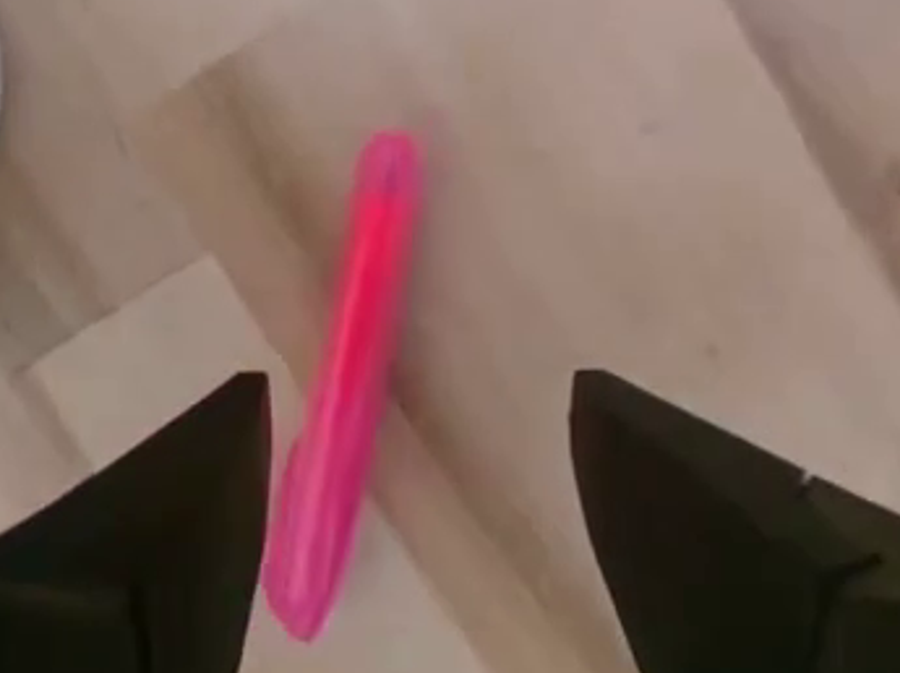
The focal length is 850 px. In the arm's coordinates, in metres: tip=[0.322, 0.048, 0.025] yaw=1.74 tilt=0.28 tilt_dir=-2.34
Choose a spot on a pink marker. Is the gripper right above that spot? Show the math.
Pink marker: pixel (324, 481)
Where the gripper would land: (446, 352)
Error right in the image: about -0.019 m
Error up in the image: about -0.021 m
Image right, in the arm's axes = (cos(yaw), sin(yaw)) = (cos(1.74), sin(1.74)) = (-0.168, 0.986)
Image up, in the arm's axes = (-sin(yaw), cos(yaw)) = (-0.986, -0.168)
Move = error right * image right + error up * image up = -0.019 * (-0.168, 0.986) + (-0.021) * (-0.986, -0.168) = (0.024, -0.015) m
Goal = tip + move = (0.322, 0.048) + (0.024, -0.015) = (0.346, 0.033) m
Length of the move = sqrt(0.024^2 + (-0.015)^2) = 0.028 m
Lined up (within 0.02 m)? 0.028 >= 0.02, so no
